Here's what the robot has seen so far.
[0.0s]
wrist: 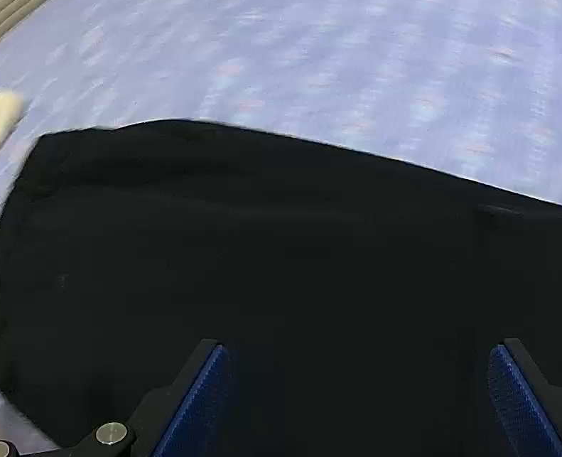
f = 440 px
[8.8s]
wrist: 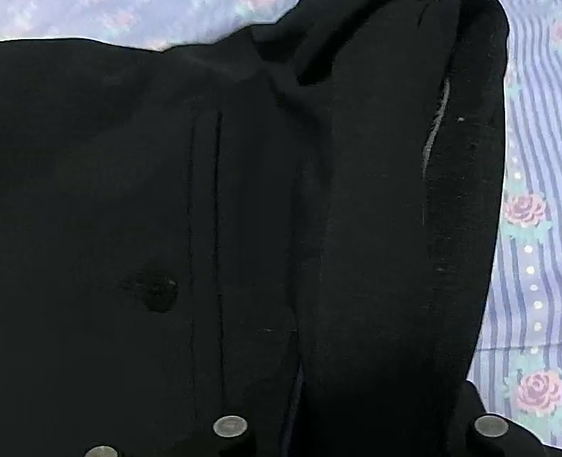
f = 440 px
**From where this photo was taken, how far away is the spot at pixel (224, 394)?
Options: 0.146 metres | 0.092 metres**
0.146 metres

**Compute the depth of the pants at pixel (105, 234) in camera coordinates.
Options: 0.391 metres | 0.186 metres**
0.186 metres

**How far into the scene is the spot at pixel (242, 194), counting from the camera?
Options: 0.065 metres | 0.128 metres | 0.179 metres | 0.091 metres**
0.179 metres

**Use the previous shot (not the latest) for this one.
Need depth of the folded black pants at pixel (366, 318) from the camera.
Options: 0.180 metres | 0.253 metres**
0.253 metres

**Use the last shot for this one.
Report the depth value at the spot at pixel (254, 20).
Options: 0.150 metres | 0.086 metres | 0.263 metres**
0.263 metres

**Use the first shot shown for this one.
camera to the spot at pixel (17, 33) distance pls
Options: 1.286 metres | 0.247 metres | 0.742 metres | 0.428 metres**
0.742 metres

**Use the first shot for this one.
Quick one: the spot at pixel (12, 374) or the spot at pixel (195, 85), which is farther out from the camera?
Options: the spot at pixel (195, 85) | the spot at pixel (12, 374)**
the spot at pixel (195, 85)

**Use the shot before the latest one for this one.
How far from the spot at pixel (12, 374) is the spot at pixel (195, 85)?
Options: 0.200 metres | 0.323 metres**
0.323 metres

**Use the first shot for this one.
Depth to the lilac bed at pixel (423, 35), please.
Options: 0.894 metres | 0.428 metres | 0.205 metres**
0.428 metres

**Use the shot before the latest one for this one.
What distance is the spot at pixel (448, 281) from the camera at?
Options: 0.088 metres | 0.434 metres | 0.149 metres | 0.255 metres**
0.255 metres

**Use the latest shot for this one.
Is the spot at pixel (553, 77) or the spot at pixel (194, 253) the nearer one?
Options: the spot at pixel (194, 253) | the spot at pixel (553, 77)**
the spot at pixel (194, 253)

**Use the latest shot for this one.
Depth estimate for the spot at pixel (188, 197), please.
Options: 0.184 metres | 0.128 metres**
0.184 metres

